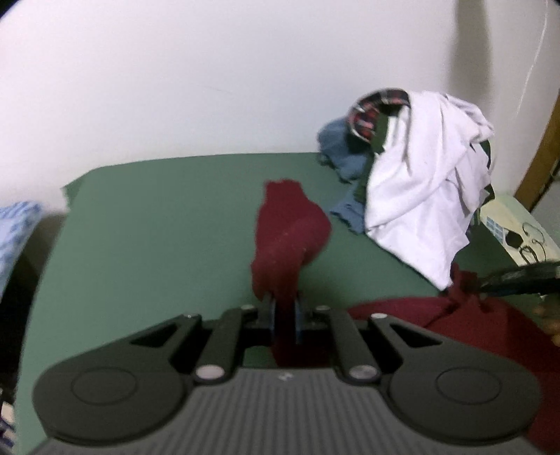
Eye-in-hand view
(1) How far from the camera would you say the surface at (175, 39) is?
Solution: 11.9 inches
(2) What's the distance to the surface at (341, 333) from the camera position?
Solution: 3.1 inches
(3) I need to know: is the surface at (498, 230) over 47 inches from the camera? (yes/no)
Solution: no
(4) The surface at (157, 121) and the surface at (363, 258): which one is nearer to the camera?
Solution: the surface at (363, 258)
(5) Camera distance of the surface at (218, 219)?
Solution: 13.3 inches
(6) Report the depth value at the surface at (223, 210).
Solution: 13.9 inches
(7) Let me check the distance from the surface at (341, 333) to the surface at (157, 121).
Solution: 18.4 inches
